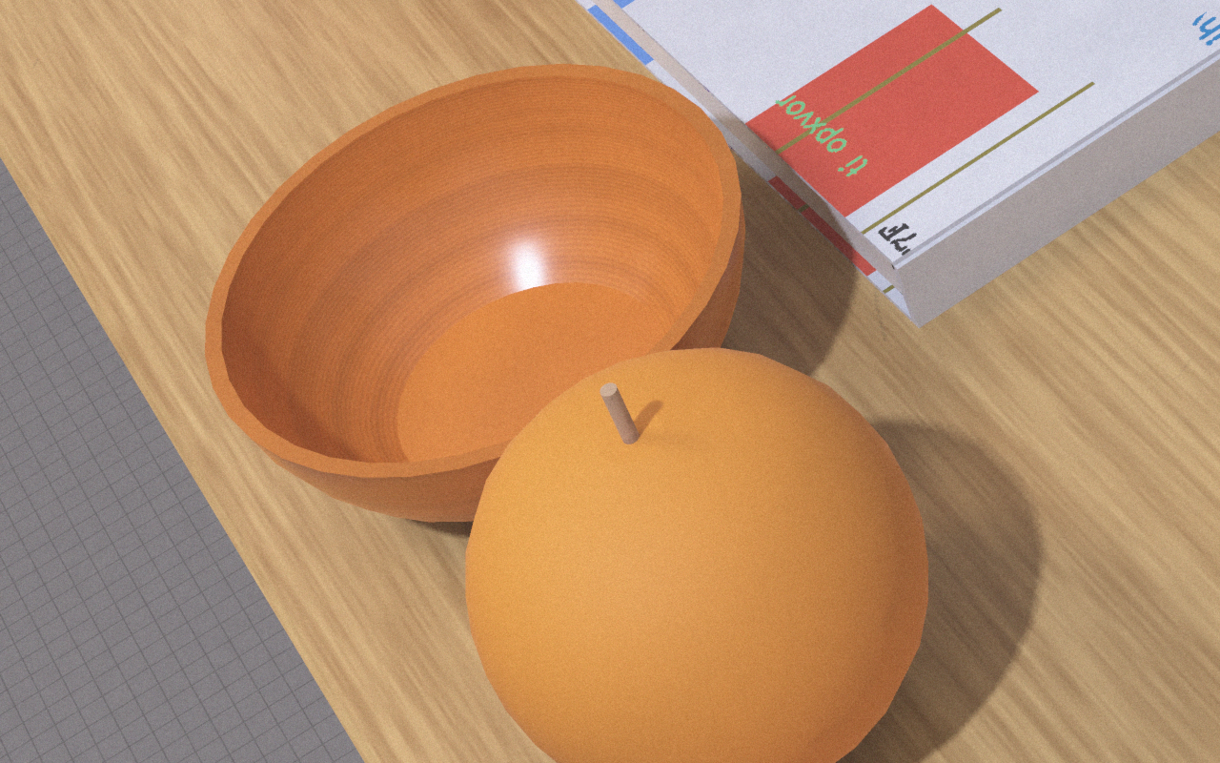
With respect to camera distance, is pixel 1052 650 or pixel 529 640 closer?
pixel 529 640

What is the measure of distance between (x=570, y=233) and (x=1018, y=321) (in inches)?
3.32

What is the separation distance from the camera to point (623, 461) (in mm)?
451

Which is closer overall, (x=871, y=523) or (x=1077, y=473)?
(x=871, y=523)

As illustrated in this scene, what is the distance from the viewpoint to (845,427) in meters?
0.460

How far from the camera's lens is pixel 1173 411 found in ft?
1.672

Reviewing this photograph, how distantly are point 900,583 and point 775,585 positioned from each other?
2.3 cm

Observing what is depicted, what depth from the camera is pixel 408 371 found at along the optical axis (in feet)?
1.858

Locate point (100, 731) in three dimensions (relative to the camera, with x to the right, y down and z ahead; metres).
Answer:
(-0.289, 0.198, 1.833)

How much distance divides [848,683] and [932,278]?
0.104 meters

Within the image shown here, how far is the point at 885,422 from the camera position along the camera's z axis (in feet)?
1.731

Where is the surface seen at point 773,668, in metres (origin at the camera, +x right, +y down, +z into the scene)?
(0.022, 0.039, 0.444)

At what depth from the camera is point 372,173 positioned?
22.38 inches

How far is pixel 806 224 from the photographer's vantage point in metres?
0.566

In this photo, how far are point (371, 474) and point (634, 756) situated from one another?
0.252ft

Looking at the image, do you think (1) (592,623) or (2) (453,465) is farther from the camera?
(2) (453,465)

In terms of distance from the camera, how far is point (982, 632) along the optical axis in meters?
0.492
